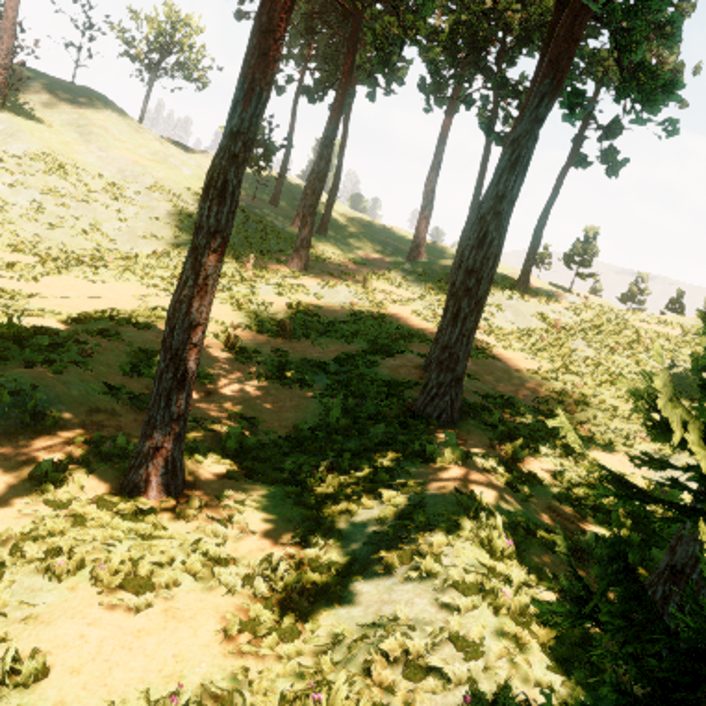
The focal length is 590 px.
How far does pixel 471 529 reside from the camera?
8.19 metres

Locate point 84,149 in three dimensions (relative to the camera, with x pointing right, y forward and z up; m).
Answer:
(-16.77, 38.06, 12.91)

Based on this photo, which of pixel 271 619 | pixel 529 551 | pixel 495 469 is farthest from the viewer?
pixel 495 469

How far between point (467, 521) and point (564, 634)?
2124 mm

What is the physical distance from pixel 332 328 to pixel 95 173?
2162cm

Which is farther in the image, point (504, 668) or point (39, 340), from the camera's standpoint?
point (39, 340)

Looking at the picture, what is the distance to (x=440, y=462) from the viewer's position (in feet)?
34.0

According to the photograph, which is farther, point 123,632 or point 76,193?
point 76,193

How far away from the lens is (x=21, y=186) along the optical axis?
31.4 meters

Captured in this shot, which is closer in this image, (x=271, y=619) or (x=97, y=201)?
(x=271, y=619)

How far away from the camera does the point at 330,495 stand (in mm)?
9742

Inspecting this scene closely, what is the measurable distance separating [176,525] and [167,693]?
3.01m

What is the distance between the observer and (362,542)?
8412mm

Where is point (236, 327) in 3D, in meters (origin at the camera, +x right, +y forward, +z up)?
(-3.48, 18.23, 0.83)

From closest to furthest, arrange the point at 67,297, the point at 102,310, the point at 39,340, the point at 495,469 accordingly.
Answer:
the point at 495,469
the point at 39,340
the point at 102,310
the point at 67,297

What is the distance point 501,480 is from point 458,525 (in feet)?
7.88

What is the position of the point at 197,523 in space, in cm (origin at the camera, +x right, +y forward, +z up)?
(-215, 862, -236)

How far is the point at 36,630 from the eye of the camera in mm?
6178

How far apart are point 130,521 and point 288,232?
111 feet

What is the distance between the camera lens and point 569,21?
1189cm

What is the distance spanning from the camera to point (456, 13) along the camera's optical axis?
98.7 ft

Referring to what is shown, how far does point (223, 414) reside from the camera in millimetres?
13205

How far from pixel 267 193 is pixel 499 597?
50.9m
